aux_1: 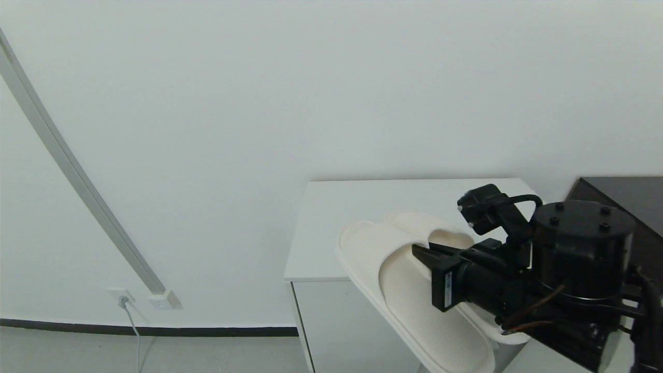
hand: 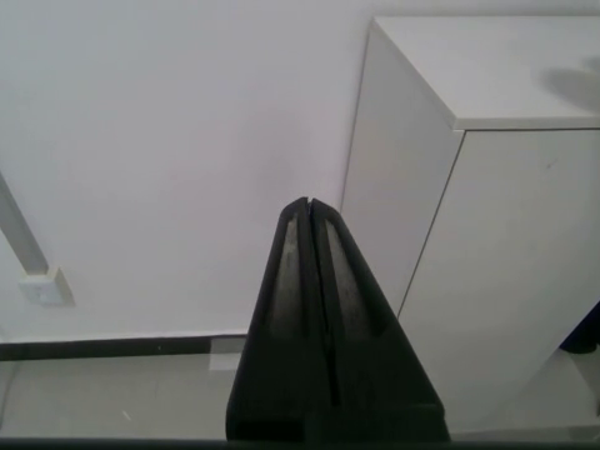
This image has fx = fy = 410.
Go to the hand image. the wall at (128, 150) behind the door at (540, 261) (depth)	16.6 centimeters
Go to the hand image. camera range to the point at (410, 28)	45.8 centimeters
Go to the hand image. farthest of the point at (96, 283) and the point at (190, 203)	The point at (96, 283)
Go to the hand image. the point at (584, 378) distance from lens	82.7 centimeters
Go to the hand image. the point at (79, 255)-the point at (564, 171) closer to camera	The point at (564, 171)
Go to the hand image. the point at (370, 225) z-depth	53.5 centimeters
